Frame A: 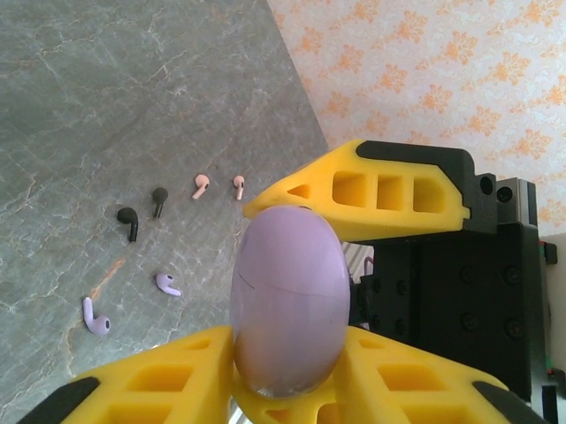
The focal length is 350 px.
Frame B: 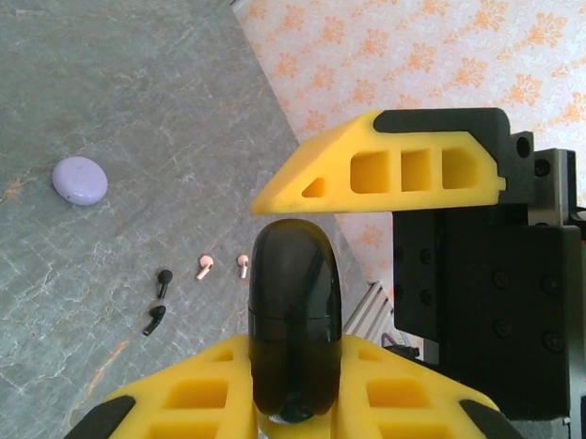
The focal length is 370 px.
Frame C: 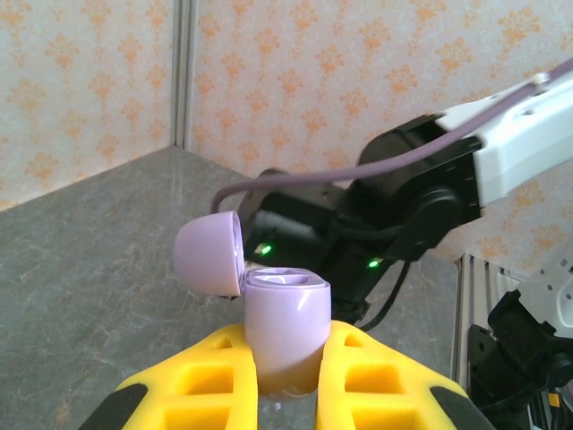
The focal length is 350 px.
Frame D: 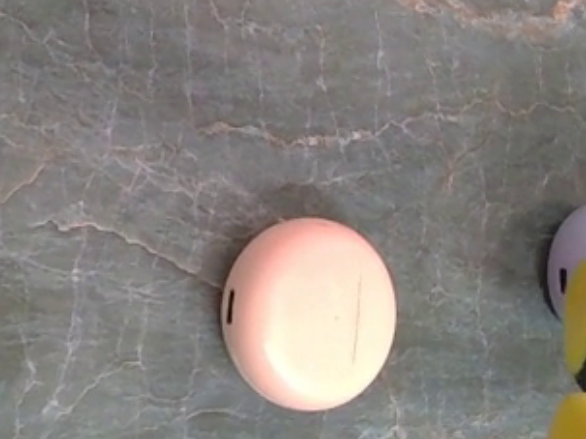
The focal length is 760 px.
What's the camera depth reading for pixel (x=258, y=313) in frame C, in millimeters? 75 millimeters
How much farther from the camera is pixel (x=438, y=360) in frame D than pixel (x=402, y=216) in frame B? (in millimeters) 95 millimeters
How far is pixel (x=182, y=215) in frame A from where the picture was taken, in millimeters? 381 millimeters
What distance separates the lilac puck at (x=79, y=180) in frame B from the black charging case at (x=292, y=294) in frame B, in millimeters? 348 millimeters
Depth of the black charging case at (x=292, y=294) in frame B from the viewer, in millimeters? 72 millimeters
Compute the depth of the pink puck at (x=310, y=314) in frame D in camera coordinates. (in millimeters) 199 millimeters
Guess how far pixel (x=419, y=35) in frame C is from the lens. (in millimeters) 600 millimeters
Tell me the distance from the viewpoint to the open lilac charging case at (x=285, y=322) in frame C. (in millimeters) 73 millimeters
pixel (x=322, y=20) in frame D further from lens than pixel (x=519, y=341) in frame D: no
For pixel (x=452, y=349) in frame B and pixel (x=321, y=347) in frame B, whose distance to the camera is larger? pixel (x=452, y=349) in frame B
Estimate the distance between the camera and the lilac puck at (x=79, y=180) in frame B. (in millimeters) 349 millimeters
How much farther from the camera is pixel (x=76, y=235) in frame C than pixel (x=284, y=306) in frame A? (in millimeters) 473 millimeters
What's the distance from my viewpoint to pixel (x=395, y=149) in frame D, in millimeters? 240 millimeters
